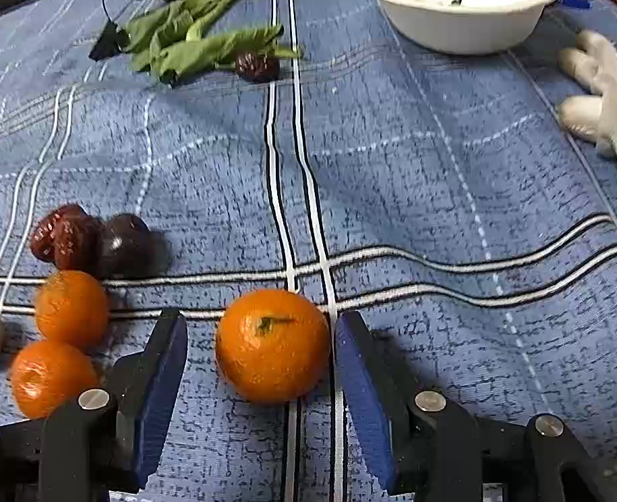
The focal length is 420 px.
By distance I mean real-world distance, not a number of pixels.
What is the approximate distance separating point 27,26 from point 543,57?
0.612 meters

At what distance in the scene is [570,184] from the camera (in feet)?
0.491

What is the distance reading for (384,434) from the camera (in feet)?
0.245

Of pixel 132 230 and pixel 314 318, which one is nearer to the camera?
pixel 314 318

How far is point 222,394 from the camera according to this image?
0.132m

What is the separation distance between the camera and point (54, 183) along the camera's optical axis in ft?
0.641

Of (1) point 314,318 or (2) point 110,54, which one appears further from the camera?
(2) point 110,54

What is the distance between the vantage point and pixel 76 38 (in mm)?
343

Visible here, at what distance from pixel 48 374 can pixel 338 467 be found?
97mm

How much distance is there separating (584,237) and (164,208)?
18.1 centimetres

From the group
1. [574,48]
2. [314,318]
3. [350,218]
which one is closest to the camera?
[314,318]

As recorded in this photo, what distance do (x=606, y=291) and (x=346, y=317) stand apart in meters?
0.097

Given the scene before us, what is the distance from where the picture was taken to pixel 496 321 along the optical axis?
0.134 meters

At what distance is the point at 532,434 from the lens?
7.0 cm

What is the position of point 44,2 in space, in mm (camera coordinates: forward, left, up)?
(461, 402, 383)

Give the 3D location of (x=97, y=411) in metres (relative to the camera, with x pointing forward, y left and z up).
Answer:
(0.070, 0.041, -0.033)

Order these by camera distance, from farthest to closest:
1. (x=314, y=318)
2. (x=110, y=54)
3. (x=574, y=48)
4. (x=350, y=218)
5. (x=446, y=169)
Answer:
1. (x=110, y=54)
2. (x=574, y=48)
3. (x=446, y=169)
4. (x=350, y=218)
5. (x=314, y=318)

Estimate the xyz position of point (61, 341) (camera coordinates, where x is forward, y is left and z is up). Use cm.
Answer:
(13.1, 9.0, -3.6)

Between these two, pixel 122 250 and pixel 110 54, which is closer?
pixel 122 250

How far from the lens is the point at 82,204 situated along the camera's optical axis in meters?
0.186

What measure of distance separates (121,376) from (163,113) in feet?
0.514

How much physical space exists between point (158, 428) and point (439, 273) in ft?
0.342

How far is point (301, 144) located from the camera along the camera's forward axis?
0.196m
